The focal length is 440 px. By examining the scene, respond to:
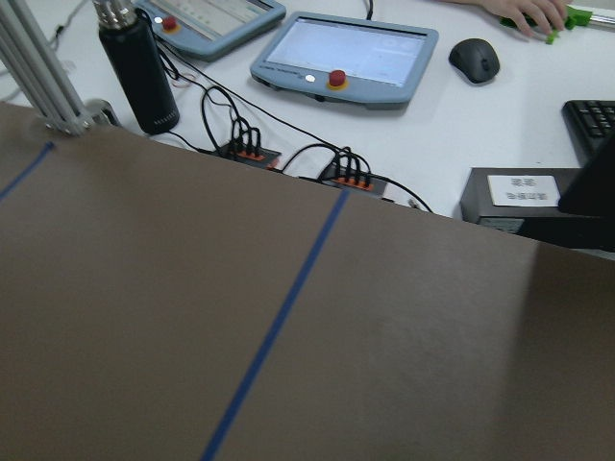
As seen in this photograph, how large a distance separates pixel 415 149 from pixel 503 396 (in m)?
0.383

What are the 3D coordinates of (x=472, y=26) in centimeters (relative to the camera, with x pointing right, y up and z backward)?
(30.7, 37.8, -82.5)

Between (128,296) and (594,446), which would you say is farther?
(128,296)

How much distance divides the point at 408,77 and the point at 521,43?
0.774 feet

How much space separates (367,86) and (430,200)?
0.737 feet

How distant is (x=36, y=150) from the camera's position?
2.166ft

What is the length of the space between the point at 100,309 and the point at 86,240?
0.367 ft

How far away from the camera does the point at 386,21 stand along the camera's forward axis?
0.870m

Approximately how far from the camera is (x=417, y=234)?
48.8 centimetres

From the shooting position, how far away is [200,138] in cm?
70.6

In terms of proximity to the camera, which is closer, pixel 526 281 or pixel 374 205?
pixel 526 281

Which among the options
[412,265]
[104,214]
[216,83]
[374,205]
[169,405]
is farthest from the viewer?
[216,83]

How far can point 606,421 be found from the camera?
0.352m

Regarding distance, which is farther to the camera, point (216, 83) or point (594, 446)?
point (216, 83)

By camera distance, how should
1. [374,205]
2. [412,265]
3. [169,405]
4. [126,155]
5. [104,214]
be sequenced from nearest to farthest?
[169,405] < [412,265] < [374,205] < [104,214] < [126,155]

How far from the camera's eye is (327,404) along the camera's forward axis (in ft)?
1.289

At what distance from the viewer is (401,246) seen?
0.483 metres

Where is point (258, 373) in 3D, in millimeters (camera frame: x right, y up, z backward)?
(-46, -136, -418)

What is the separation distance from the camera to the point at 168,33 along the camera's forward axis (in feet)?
2.778

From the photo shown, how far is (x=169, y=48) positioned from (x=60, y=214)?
426 mm

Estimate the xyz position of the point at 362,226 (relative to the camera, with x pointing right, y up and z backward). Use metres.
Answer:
(0.063, 0.003, -0.506)

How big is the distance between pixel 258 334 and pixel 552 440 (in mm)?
267

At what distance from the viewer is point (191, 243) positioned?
1.729ft
